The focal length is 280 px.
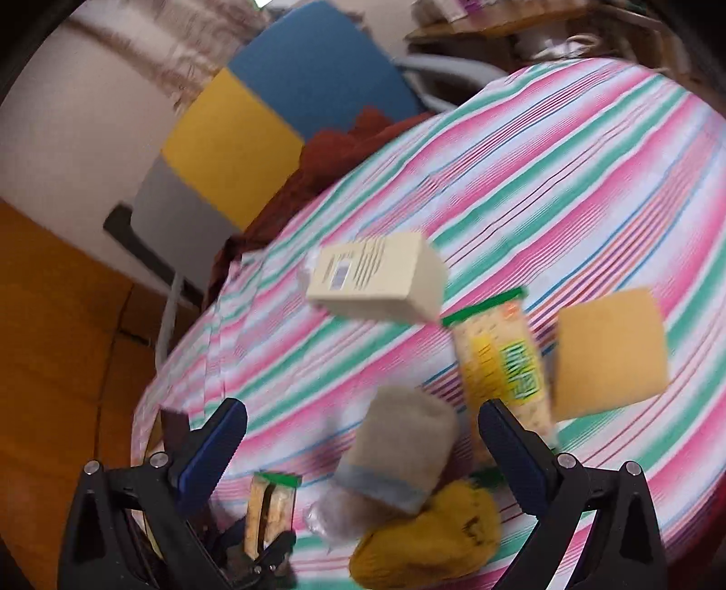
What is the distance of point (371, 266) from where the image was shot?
0.628 ft

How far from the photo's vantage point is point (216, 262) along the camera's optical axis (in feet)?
2.149

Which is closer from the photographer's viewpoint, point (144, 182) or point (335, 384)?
point (335, 384)

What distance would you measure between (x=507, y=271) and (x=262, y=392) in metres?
0.265

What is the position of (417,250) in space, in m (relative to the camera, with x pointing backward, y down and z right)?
(-0.173, -0.044, 0.036)

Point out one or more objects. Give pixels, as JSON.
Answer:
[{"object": "tan square", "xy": [610, 352]}]

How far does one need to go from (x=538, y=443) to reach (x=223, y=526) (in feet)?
1.122

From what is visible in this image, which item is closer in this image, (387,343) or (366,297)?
(366,297)

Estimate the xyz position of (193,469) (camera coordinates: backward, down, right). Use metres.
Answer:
(-0.060, 0.043, -0.048)

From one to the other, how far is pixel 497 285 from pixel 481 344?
53mm

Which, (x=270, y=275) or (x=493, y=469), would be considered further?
(x=270, y=275)

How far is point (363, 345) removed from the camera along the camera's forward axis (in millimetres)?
233

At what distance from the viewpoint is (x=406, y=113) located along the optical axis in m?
0.660

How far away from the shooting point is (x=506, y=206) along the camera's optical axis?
196 mm

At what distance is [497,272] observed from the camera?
185 millimetres

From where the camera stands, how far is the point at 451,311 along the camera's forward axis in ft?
0.644

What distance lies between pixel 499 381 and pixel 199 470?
0.144m

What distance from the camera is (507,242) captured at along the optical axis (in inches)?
7.34
